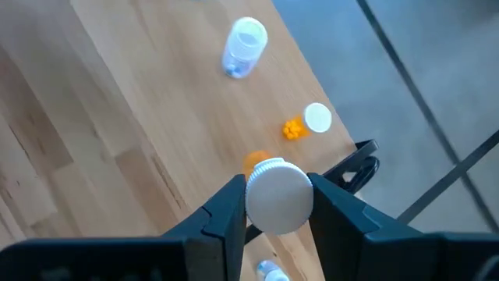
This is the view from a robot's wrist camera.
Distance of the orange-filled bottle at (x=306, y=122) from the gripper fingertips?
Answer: 11.8 centimeters
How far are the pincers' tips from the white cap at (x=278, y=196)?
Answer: 1.6 centimeters
